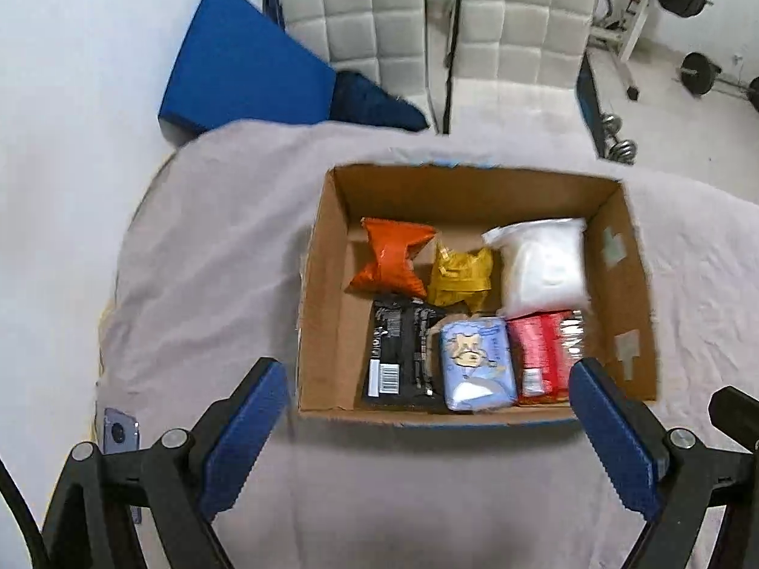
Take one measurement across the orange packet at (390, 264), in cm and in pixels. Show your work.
Real span ≈ 8.1 cm
Edge pixels: (387, 292), (397, 221)
Span in pixels = √((397 - 387)² + (292 - 221)²) = 72 px
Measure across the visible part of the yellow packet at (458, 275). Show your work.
Real span ≈ 7.0 cm
Edge pixels: (431, 270), (492, 283)
Span in pixels = √((492 - 431)² + (283 - 270)²) = 62 px
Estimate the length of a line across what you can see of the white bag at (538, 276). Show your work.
Real span ≈ 10.4 cm
Edge pixels: (532, 221), (543, 312)
Span in pixels = √((543 - 532)² + (312 - 221)²) = 92 px
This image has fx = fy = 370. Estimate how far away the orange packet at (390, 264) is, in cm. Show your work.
Distance from the camera = focal length · real span / span in pixels = 370 · 8.1 / 72 = 41.6 cm
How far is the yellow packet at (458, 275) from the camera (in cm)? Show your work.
Distance from the camera = focal length · real span / span in pixels = 370 · 7.0 / 62 = 41.8 cm
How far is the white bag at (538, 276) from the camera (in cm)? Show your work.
Distance from the camera = focal length · real span / span in pixels = 370 · 10.4 / 92 = 41.8 cm
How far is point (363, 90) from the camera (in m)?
0.88
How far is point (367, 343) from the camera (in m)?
0.40
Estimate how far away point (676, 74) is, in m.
1.86
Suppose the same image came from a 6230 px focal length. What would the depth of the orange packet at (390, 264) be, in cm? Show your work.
Distance from the camera = focal length · real span / span in pixels = 6230 · 8.1 / 72 = 700.9 cm
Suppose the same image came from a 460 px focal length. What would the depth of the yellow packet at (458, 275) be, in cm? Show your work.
Distance from the camera = focal length · real span / span in pixels = 460 · 7.0 / 62 = 51.9 cm
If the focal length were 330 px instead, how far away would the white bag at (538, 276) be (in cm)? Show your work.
Distance from the camera = focal length · real span / span in pixels = 330 · 10.4 / 92 = 37.3 cm
